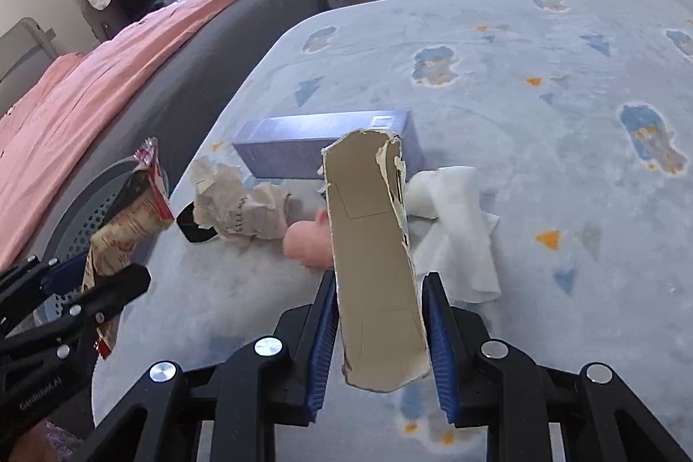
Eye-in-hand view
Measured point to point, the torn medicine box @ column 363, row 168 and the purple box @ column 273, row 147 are 18cm apart.
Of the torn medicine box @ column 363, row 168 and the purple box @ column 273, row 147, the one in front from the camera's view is the torn medicine box.
